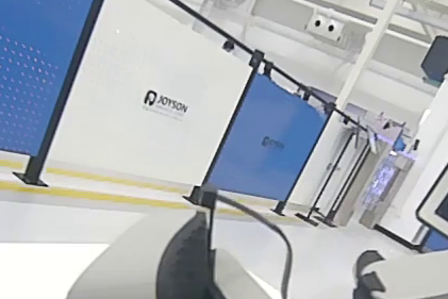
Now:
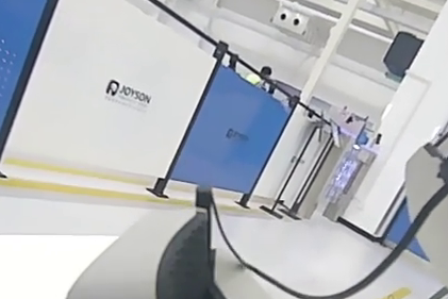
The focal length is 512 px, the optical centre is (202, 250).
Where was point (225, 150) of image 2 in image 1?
[260, 158]
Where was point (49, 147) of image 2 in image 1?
[89, 156]
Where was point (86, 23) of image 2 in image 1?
[124, 35]
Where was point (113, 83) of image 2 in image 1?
[150, 93]
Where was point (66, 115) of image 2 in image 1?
[104, 124]
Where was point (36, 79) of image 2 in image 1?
[76, 90]
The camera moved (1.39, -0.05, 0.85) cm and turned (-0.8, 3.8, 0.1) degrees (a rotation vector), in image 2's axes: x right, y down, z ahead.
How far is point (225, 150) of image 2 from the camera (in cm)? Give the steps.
In image 1: (260, 158)
Lens distortion: small
Without the rotation = (260, 158) rotated by (0.8, -3.8, -0.1) degrees = (226, 151)
Parallax in x = 226 − 225 = 1 px, too small to triangulate
Depth by eye ≈ 398.1 cm
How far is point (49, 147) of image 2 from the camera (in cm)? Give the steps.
In image 1: (89, 156)
Lens distortion: small
Without the rotation = (89, 156) rotated by (0.8, -3.8, -0.1) degrees = (52, 147)
Parallax in x = 52 − 49 = 3 px, too small to triangulate
Depth by eye ≈ 276.2 cm
